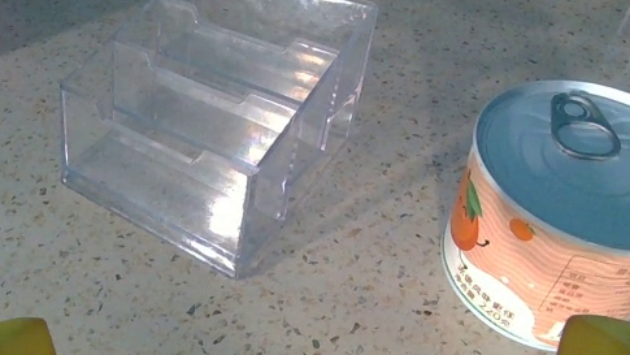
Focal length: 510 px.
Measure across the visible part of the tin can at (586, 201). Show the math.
Actual size ≈ 9.6 cm
Endpoints: (544, 349), (619, 89)
Size in the image = √((619 - 544)² + (349 - 89)²) = 271 px
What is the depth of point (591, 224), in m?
0.142
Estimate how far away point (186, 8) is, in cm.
25.9
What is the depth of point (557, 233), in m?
0.142
